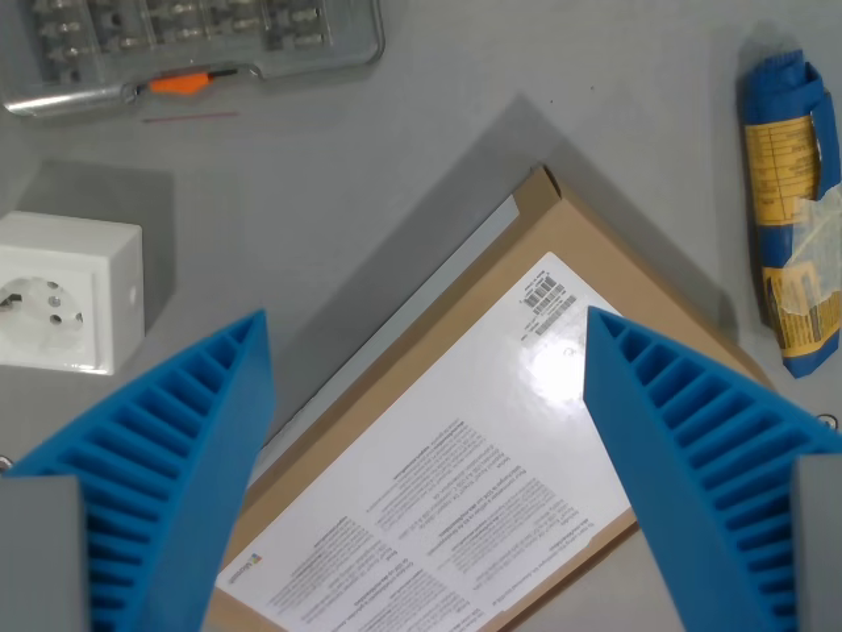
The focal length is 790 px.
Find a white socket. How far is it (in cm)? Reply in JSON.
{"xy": [71, 273], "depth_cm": 35.5}
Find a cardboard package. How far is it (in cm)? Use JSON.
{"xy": [554, 227], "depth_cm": 33.9}
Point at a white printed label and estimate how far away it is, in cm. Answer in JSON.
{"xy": [480, 481], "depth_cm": 39.3}
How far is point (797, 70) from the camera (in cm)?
35.2
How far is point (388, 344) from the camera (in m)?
0.393
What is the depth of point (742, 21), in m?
0.362
